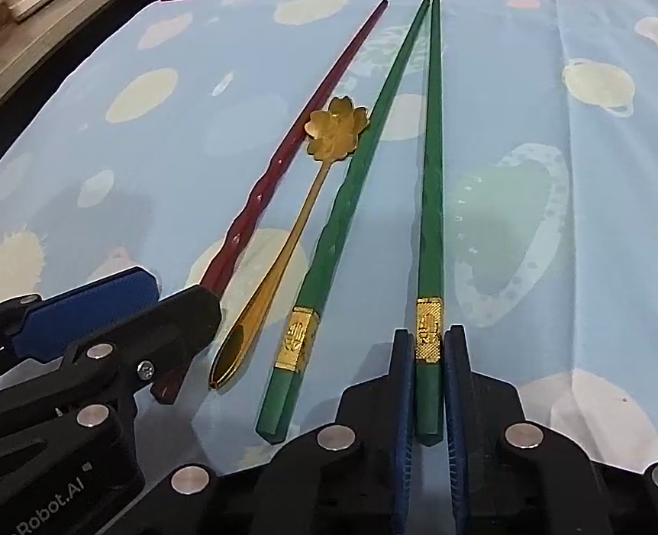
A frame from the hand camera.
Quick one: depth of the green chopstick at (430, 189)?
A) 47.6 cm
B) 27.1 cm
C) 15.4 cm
C) 15.4 cm
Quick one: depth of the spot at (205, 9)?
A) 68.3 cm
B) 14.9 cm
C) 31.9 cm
C) 31.9 cm
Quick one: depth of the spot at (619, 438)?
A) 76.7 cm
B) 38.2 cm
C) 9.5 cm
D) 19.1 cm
C) 9.5 cm
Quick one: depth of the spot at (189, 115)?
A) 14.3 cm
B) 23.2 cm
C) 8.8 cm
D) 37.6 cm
B) 23.2 cm
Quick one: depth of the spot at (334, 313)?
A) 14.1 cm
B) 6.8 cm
A) 14.1 cm
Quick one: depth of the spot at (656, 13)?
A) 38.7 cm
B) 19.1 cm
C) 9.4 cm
B) 19.1 cm
